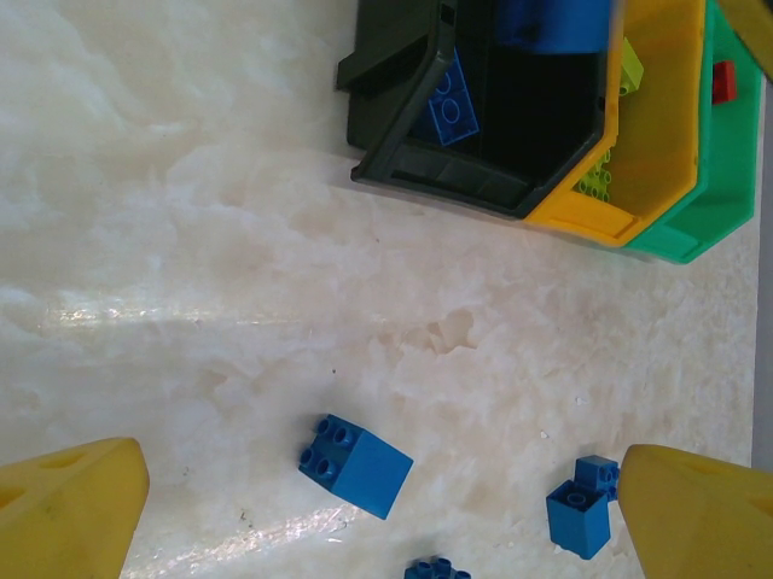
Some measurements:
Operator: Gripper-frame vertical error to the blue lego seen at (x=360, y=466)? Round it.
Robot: 4 in down
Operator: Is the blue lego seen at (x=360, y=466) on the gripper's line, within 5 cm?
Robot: no
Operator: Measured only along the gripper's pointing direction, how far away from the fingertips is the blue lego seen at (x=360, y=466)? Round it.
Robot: 4 in
